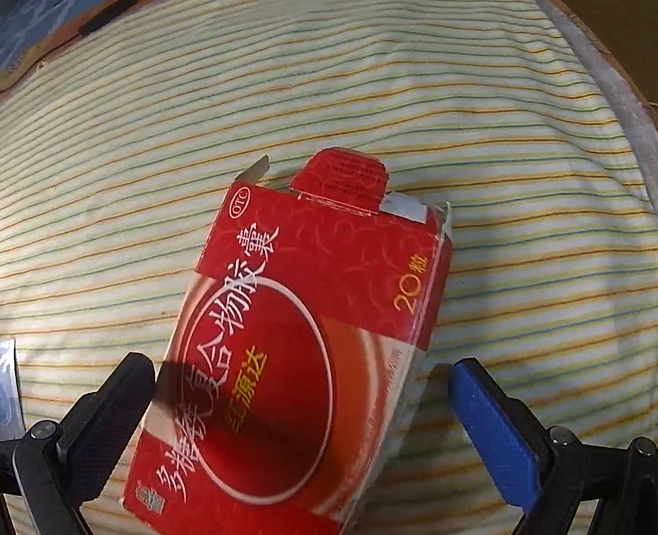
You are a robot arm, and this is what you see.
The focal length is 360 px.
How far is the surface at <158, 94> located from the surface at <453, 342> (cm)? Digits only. 19.6
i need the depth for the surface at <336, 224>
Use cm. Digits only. 11.6
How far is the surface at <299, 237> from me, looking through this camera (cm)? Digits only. 11.5
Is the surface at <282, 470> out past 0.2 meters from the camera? Nope.
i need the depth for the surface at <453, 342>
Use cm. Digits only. 12.2
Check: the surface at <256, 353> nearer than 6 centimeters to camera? Nope.
